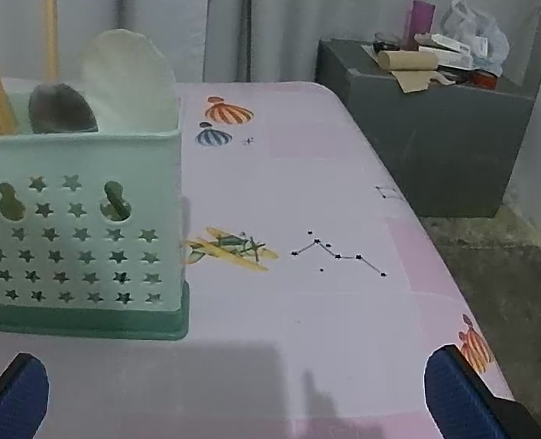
> Quick one: depth of the spot at column 85, row 366?
Approximately 25.9 cm.
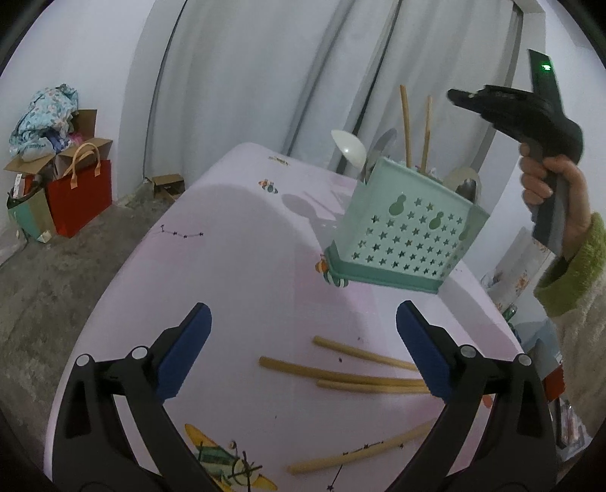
> Quick one: depth of the spot at column 214, row 72?
Approximately 80.6 cm.
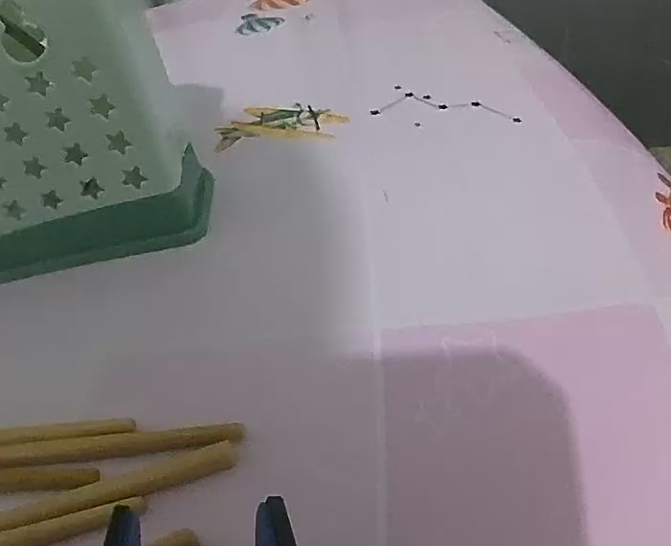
> Quick one: depth of the spot at column 379, row 85?
Approximately 31.7 cm.
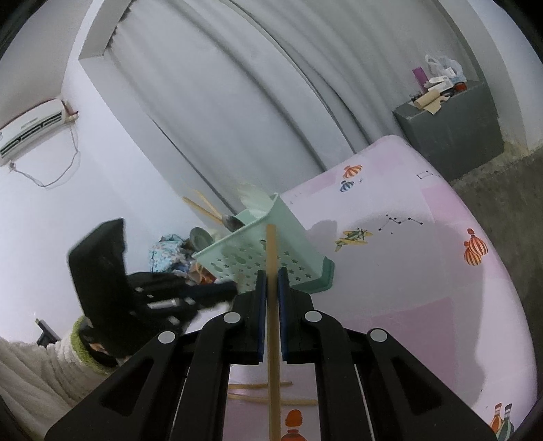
> Quick one: depth of the spot at column 101, row 321?
Approximately 11.2 cm.
